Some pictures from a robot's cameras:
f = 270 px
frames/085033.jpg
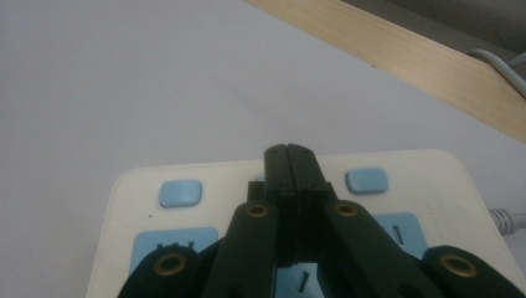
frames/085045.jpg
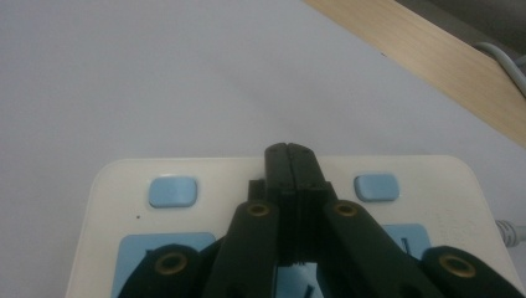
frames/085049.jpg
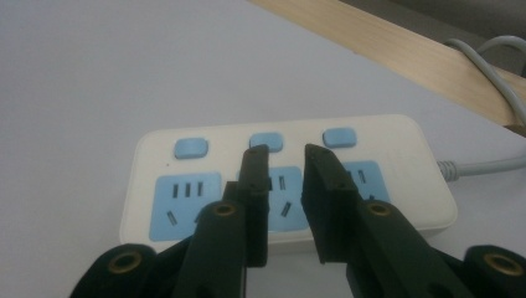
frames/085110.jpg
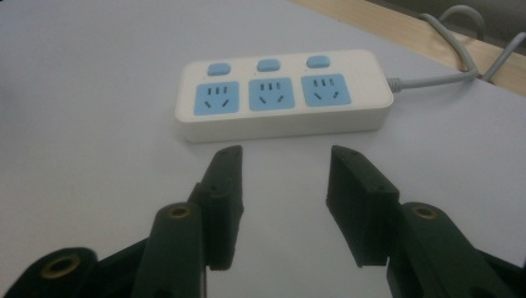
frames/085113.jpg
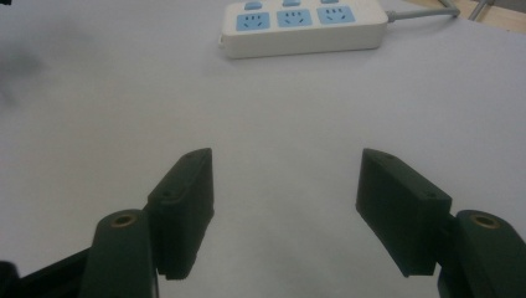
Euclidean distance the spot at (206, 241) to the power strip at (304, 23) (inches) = 8.7
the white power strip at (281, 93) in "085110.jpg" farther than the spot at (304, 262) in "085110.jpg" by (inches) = 1.6
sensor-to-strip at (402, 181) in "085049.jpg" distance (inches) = 5.5
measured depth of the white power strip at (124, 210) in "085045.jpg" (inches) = 4.0
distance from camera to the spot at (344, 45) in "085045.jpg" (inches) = 7.6
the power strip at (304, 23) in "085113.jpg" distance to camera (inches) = 10.5
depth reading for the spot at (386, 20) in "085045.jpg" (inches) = 9.5
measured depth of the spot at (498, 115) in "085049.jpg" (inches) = 8.9
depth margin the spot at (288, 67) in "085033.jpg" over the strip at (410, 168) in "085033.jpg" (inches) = 3.2
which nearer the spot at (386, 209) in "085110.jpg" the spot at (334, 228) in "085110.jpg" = spot at (386, 209) in "085110.jpg"
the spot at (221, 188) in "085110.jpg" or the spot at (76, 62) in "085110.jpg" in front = spot at (221, 188) in "085110.jpg"
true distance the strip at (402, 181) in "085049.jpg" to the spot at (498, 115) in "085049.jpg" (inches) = 6.2
